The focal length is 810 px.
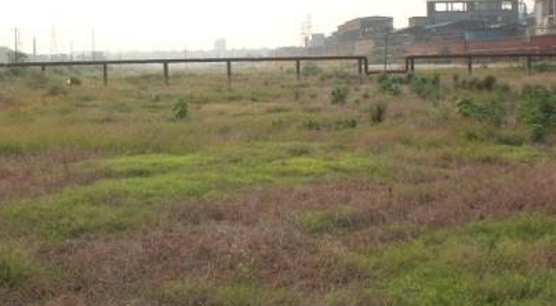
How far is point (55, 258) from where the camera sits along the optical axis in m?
6.34

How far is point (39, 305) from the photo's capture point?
203 inches

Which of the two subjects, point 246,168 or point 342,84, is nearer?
point 246,168

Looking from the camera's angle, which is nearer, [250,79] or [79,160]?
[79,160]

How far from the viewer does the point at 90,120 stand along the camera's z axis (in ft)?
59.1

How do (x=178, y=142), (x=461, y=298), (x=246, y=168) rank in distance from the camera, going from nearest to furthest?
(x=461, y=298) → (x=246, y=168) → (x=178, y=142)

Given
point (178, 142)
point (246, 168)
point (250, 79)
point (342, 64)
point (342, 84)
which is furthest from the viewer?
point (342, 64)

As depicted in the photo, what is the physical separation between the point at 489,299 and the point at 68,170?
684cm

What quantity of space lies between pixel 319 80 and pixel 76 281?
3221 centimetres

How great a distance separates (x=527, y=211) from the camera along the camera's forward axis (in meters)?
7.61

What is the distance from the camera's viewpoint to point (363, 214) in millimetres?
7670

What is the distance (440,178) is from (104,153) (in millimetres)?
5513

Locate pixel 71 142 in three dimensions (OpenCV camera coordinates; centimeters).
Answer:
(-345, -17, 1349)

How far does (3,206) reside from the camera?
828 cm

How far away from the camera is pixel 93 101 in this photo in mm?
24985

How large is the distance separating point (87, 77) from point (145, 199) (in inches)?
1734

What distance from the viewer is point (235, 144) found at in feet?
44.1

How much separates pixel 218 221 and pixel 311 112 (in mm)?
11831

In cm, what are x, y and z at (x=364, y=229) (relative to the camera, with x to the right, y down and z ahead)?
(77, 68, 720)

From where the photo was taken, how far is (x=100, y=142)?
1341 cm

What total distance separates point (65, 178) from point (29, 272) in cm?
442

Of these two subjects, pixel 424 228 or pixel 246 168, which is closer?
pixel 424 228

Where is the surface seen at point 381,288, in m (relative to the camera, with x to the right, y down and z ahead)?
(0.70, 0.92, 5.50)
